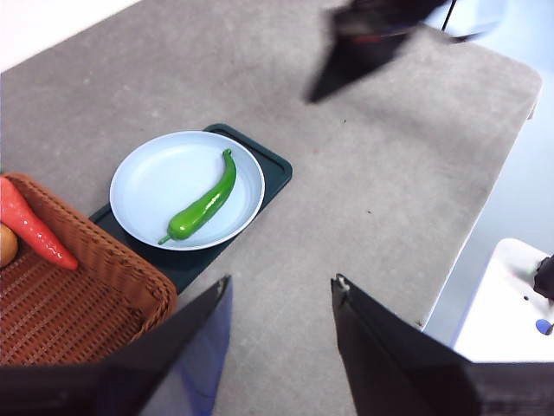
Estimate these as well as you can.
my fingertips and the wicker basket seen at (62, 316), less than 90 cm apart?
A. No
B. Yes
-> B.
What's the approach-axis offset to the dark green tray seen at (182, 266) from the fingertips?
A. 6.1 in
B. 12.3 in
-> B.
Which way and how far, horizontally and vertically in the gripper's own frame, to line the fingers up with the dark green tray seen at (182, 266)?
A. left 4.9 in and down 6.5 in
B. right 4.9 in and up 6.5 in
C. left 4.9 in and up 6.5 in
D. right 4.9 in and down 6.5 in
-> A.
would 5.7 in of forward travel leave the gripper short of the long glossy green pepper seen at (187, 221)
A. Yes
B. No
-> A.
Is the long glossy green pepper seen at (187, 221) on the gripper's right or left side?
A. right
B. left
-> B.
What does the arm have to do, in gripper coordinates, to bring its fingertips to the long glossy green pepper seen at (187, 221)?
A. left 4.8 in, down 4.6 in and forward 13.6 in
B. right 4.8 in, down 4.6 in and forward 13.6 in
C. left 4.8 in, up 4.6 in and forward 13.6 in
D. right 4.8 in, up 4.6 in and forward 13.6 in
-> A.
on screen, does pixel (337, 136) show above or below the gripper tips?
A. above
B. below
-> A.
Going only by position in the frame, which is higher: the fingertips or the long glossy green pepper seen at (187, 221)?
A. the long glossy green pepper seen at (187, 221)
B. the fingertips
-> A.
